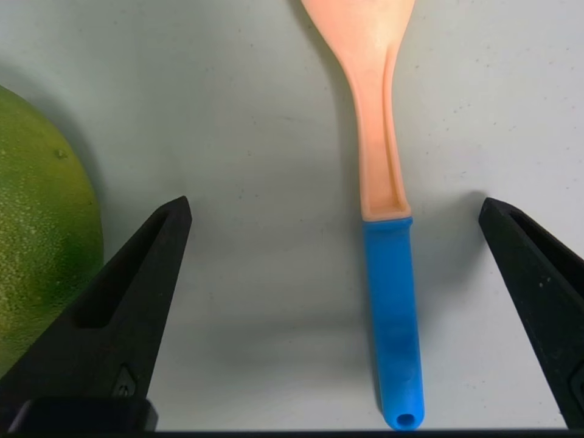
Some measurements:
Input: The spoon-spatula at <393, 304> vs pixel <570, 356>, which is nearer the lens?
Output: Pixel <570, 356>
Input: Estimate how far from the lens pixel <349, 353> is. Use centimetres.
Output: 13.8 cm
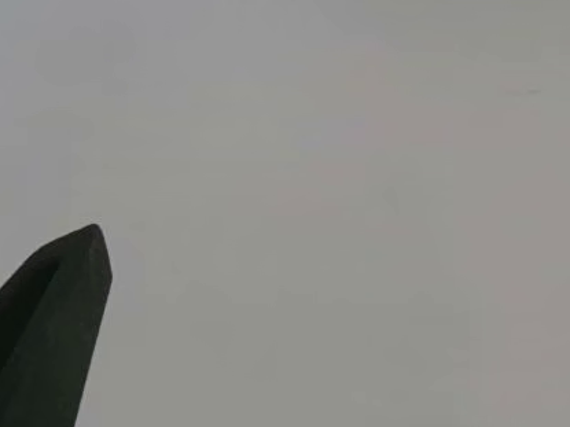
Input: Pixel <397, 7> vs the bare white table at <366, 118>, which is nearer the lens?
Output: The bare white table at <366, 118>
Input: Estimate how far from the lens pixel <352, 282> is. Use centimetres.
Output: 24.8 cm
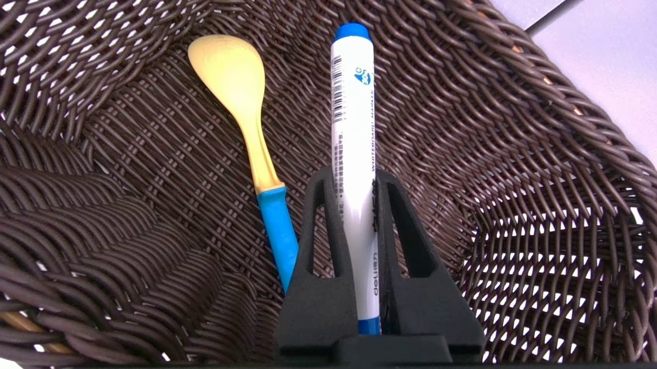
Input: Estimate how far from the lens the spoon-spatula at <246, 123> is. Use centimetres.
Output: 18.5 cm
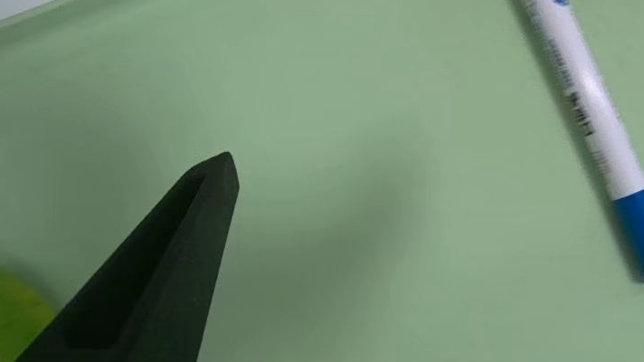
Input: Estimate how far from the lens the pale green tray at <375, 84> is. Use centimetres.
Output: 24.8 cm
